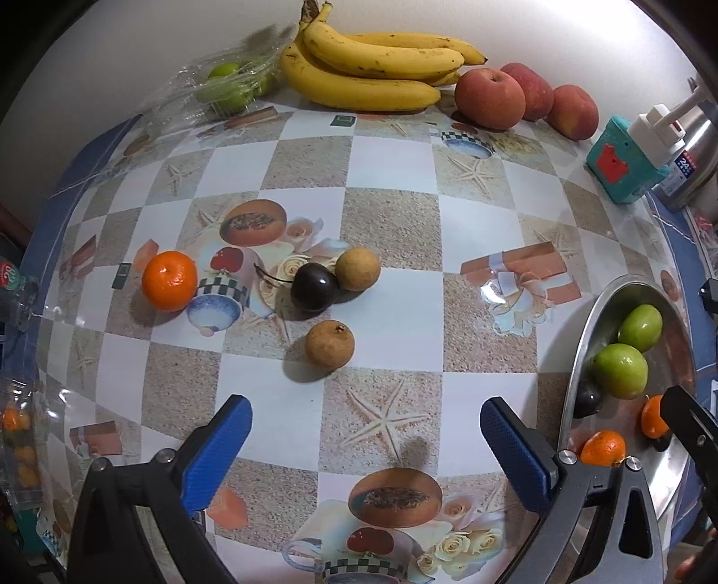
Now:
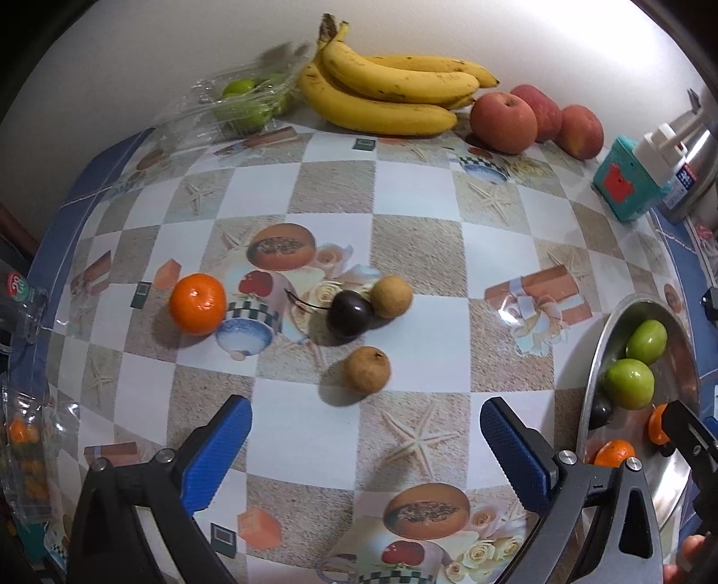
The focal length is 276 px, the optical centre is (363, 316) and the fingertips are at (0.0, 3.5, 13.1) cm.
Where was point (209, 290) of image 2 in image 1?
[179, 266]
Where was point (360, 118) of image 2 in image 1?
[340, 95]
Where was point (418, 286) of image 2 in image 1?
[389, 260]
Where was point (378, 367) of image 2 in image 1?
[338, 341]
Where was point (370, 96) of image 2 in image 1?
[350, 73]
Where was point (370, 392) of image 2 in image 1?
[333, 368]
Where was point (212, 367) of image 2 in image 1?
[183, 343]
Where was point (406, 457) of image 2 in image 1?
[372, 439]
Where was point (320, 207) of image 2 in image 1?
[293, 182]
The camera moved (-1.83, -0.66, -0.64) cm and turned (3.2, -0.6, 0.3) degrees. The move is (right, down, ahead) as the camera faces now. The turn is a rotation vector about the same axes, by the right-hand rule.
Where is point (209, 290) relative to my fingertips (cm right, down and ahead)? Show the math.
In image 1: (179, 266)
Lens distortion: too large to triangulate
Estimated depth: about 15.1 cm
Right of the camera: about -9.5 cm
Down from the camera: about -1.6 cm
Offset = (right, down, depth) - fingertips = (-9.5, -1.6, 15.1) - (0.0, 3.5, 13.1) = (-9.5, -5.1, 2.0) cm
Between the fingers? no
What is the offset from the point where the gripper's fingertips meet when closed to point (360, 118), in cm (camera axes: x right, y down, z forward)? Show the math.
In image 1: (340, 95)
Lens distortion: too large to triangulate
Estimated depth: about 21.6 cm
Right of the camera: about -0.3 cm
Down from the camera: about -19.1 cm
Offset = (right, down, depth) - fingertips = (-0.3, -19.1, 21.6) - (0.0, 3.5, 13.1) = (-0.3, -22.6, 8.5) cm
Between the fingers? no
